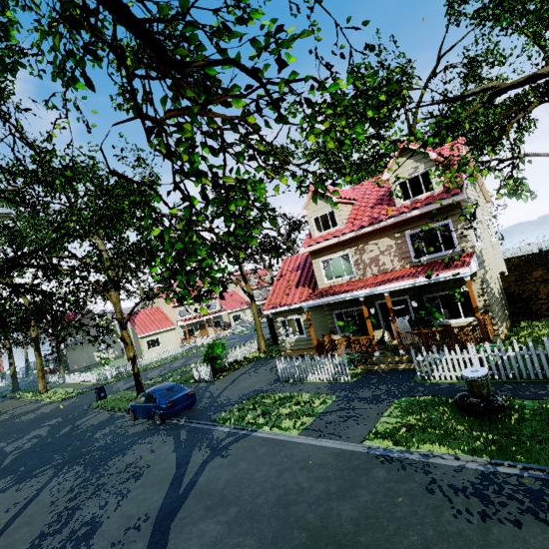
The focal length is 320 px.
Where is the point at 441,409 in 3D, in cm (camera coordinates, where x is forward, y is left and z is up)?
(907, -480, -386)

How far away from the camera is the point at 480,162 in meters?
20.4

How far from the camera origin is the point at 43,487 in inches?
448

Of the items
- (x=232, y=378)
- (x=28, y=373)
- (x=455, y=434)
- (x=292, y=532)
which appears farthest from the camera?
(x=28, y=373)

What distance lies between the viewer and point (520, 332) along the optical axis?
524 inches

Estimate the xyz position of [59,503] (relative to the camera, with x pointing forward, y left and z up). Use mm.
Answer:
(9895, 6400, -6826)

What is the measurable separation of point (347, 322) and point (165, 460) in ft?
30.7

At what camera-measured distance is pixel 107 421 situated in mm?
17783

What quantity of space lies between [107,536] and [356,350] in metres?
12.1

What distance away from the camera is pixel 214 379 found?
20.4m

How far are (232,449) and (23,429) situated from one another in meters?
18.7

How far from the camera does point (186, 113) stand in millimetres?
2560

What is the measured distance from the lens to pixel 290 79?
3.35 meters

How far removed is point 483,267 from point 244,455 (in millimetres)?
12038

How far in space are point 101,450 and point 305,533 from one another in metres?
10.9

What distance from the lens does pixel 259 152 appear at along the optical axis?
3217mm

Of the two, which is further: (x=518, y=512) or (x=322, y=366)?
(x=322, y=366)

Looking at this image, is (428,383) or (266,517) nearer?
(266,517)

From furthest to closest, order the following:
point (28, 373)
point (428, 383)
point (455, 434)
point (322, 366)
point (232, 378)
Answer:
1. point (28, 373)
2. point (232, 378)
3. point (322, 366)
4. point (428, 383)
5. point (455, 434)

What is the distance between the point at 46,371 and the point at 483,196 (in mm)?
64572

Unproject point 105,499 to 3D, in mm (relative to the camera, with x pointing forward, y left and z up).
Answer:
(9371, 4787, -6383)

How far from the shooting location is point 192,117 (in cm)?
250

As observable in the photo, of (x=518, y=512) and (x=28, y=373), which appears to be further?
(x=28, y=373)
